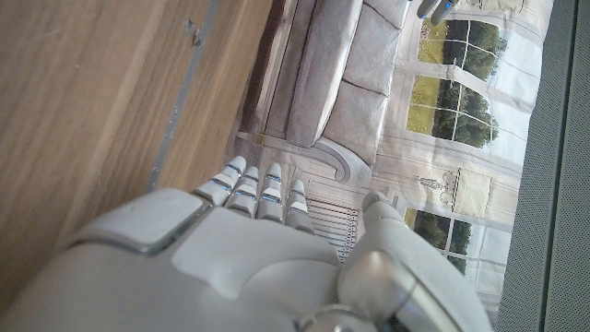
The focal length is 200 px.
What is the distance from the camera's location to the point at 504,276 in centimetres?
60.1

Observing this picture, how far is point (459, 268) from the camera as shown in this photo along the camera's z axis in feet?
1.796

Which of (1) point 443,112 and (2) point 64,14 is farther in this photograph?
(1) point 443,112

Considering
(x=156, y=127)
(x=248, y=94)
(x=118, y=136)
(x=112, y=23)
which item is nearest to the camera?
(x=112, y=23)

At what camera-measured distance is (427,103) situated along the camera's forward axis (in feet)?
1.873

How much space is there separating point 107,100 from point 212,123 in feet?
0.723

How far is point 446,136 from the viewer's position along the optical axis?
0.559 meters

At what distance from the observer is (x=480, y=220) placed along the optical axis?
56.2 cm

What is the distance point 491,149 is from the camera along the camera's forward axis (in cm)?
57.9

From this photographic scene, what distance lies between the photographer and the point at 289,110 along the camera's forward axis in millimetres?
514

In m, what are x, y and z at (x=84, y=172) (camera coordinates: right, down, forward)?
(-0.149, 0.000, 0.142)

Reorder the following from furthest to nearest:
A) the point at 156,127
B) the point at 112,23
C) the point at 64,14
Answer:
the point at 156,127 > the point at 112,23 > the point at 64,14

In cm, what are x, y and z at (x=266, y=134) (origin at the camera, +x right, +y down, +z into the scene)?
(-8.0, -9.0, 51.0)

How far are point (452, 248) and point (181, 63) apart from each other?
695 mm

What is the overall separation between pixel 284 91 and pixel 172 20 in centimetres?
34.3

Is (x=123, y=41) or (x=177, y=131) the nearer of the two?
(x=123, y=41)

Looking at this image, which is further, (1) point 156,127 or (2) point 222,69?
(2) point 222,69

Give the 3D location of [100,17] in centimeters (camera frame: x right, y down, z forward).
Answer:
(-12.0, -8.7, 12.4)

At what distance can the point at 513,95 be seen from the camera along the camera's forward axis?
2.043 feet

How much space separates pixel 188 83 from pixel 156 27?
0.078m

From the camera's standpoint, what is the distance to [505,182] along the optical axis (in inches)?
23.06

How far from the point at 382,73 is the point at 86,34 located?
619 millimetres

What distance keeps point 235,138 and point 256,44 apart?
222 millimetres
